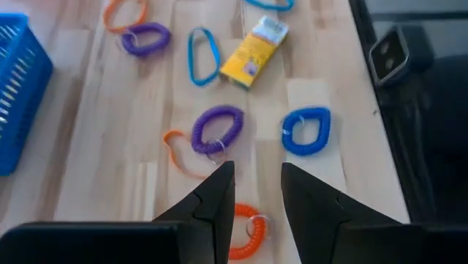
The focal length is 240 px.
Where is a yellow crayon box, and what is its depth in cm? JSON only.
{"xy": [241, 69], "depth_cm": 24.7}
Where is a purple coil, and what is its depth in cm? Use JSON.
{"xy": [203, 147], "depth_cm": 21.6}
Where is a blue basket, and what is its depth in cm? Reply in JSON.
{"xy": [25, 61], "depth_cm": 21.8}
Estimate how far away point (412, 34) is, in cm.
21.4
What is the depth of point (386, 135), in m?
0.237
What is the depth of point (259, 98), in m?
0.251
